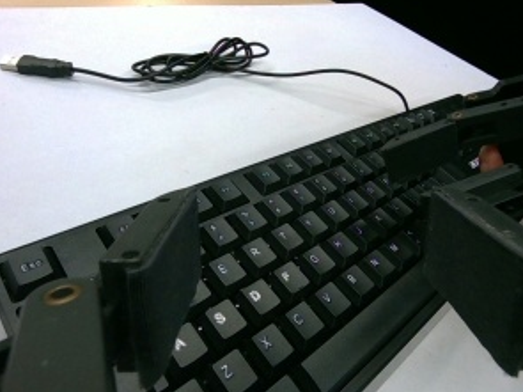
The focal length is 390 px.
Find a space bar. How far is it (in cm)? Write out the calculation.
Location: (332, 366)
Edge pixels: (355, 319), (380, 344)
Apparent size = sqrt((380 - 355)^2 + (344 - 319)^2) = 35 px
Actual size: about 1.5 cm
Distance = focal length * actual size / apparent size = 390 * 1.5 / 35 = 16.7 cm
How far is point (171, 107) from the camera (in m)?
0.291
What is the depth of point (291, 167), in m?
0.237
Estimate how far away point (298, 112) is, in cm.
33.4
